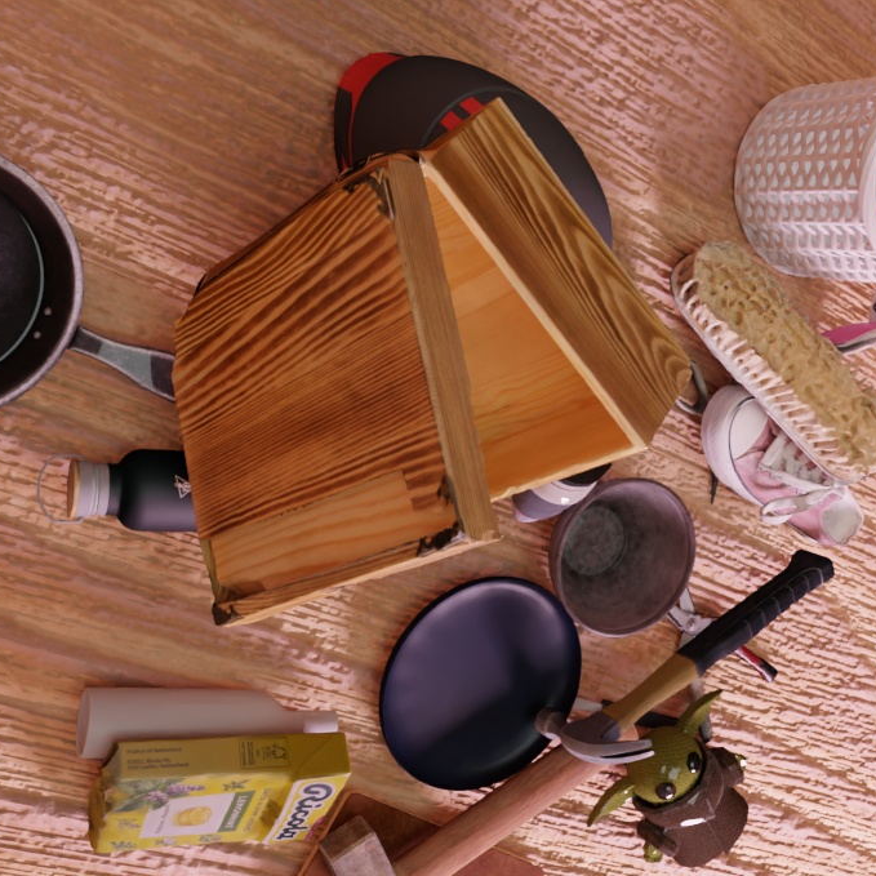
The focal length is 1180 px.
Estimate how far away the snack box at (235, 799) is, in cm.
91.3
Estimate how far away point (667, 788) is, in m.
1.109
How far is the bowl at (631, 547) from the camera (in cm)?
107.4
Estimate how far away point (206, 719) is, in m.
0.903
